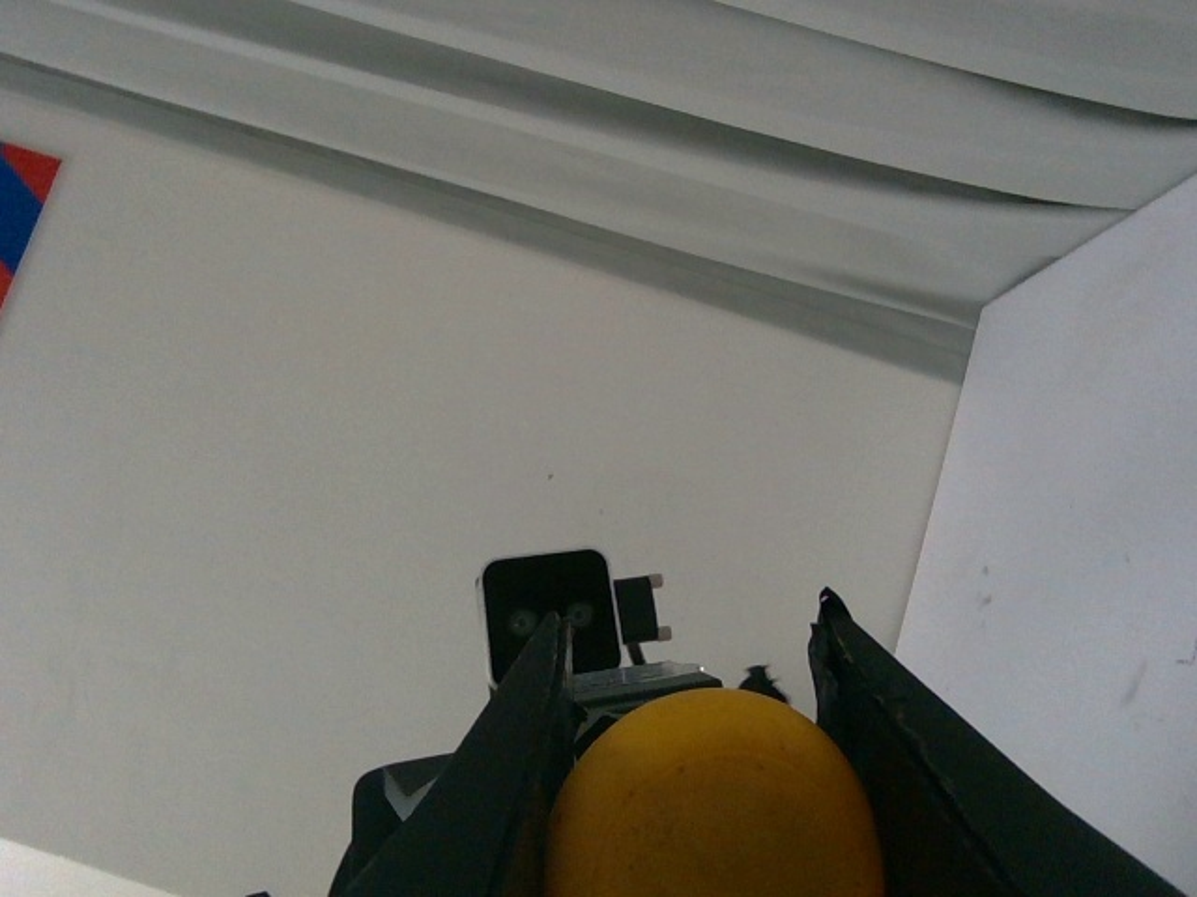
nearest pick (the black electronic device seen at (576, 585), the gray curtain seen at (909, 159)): the black electronic device
